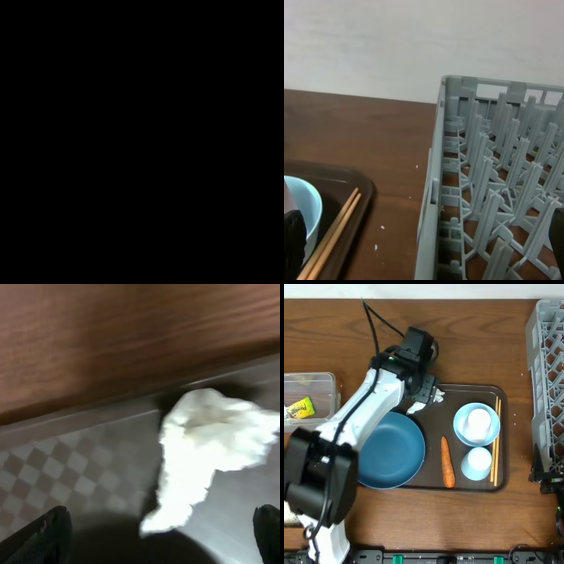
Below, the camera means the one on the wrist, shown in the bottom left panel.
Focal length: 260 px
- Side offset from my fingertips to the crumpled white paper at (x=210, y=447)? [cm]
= right 2.9
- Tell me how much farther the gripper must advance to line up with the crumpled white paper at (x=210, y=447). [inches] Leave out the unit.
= 2.1
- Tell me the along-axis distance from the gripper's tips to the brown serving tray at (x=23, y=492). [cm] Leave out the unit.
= 7.0
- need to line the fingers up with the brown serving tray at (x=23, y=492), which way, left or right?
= left
